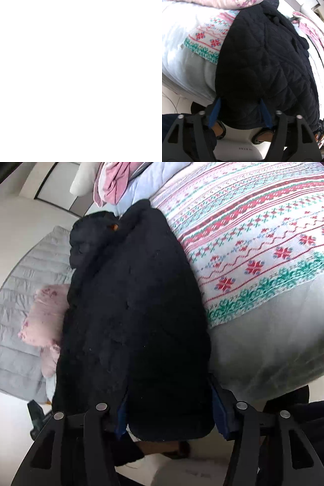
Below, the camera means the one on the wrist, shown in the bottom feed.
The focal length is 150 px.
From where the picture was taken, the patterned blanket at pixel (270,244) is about nine centimetres away.
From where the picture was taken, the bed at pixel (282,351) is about eight centimetres away.
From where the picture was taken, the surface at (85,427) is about six centimetres away.
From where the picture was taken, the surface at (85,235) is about seventy-one centimetres away.
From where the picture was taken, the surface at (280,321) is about eight centimetres away.
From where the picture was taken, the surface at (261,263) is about nine centimetres away.
